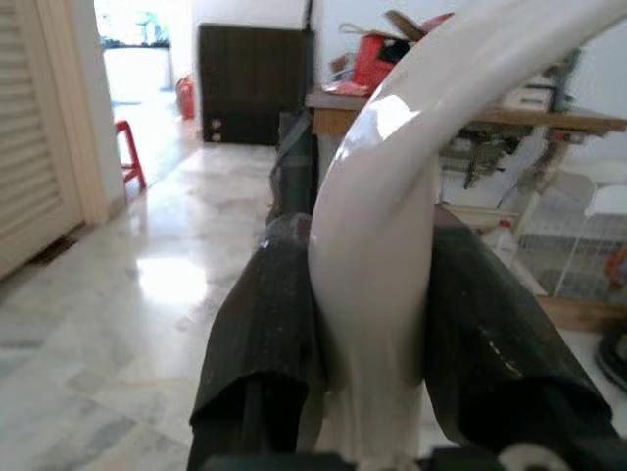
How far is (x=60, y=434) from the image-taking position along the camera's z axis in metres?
0.906

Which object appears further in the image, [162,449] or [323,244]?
[162,449]

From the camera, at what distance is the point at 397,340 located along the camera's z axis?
67 millimetres

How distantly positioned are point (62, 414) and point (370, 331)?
45.52 inches

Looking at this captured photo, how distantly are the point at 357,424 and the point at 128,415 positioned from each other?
1074mm

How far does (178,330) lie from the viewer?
4.041ft

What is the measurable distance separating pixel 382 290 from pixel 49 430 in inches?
45.27

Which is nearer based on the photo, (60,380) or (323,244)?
(323,244)

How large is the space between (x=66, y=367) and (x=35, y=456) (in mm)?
248

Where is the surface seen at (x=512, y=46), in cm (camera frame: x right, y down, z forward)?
(4.1, -3.8, 8.2)

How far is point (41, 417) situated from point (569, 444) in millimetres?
1183

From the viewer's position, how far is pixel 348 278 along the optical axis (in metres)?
0.063

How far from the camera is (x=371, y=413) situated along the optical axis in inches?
2.99

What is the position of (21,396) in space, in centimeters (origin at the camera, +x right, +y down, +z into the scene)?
(-73.2, 41.6, 98.1)

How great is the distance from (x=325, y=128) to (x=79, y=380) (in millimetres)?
996

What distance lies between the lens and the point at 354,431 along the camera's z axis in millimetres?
78

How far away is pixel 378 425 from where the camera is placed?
7.8 cm

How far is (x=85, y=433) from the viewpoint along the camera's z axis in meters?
0.913

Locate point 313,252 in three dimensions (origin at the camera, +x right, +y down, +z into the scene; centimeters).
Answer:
(0.0, 0.4, 6.7)

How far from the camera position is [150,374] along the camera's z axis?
1.068m
